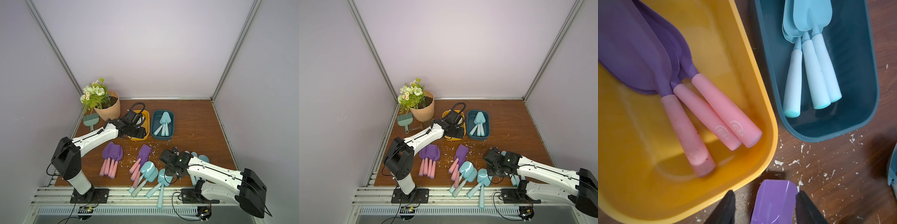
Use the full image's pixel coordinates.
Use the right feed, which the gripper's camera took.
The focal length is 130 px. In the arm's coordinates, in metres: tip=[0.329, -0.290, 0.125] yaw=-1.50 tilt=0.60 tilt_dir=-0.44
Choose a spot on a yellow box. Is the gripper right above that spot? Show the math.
Yellow box: at (769, 116)
Where the gripper would land: (750, 168)
Error right in the picture: about 0.019 m
Error up in the picture: about 0.053 m
Picture right, in the arm's axes = (cos(yaw), sin(yaw)) = (cos(-1.50), sin(-1.50)) = (0.071, -0.997)
Picture up, in the arm's axes = (-sin(yaw), cos(yaw)) = (0.997, 0.071)
Move = error right * picture right + error up * picture up = 0.019 * (0.071, -0.997) + 0.053 * (0.997, 0.071) = (0.054, -0.015) m
Goal = tip + move = (0.329, -0.290) + (0.054, -0.015) = (0.383, -0.305) m
Length of the move = sqrt(0.054^2 + (-0.015)^2) = 0.056 m
Lined up (within 0.02 m)? 0.056 >= 0.02, so no
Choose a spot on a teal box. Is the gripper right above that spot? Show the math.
Teal box: at (856, 77)
Where the gripper would land: (750, 168)
Error right in the picture: about 0.184 m
Error up in the picture: about 0.117 m
Picture right, in the arm's axes = (cos(yaw), sin(yaw)) = (cos(-1.50), sin(-1.50)) = (0.071, -0.997)
Picture up, in the arm's axes = (-sin(yaw), cos(yaw)) = (0.997, 0.071)
Move = error right * picture right + error up * picture up = 0.184 * (0.071, -0.997) + 0.117 * (0.997, 0.071) = (0.130, -0.175) m
Goal = tip + move = (0.329, -0.290) + (0.130, -0.175) = (0.459, -0.465) m
Length of the move = sqrt(0.130^2 + (-0.175)^2) = 0.218 m
Lined up (within 0.02 m)? 0.218 >= 0.02, so no
